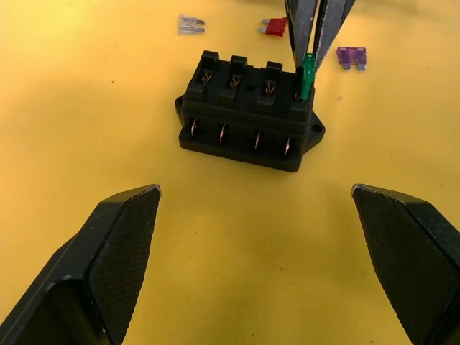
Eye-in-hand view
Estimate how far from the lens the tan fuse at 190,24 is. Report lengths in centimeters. 21.2 centimeters
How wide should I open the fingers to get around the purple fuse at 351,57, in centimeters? 2.0 centimeters
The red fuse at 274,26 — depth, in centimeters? 20.8 centimeters
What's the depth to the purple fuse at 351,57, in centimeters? 19.3 centimeters
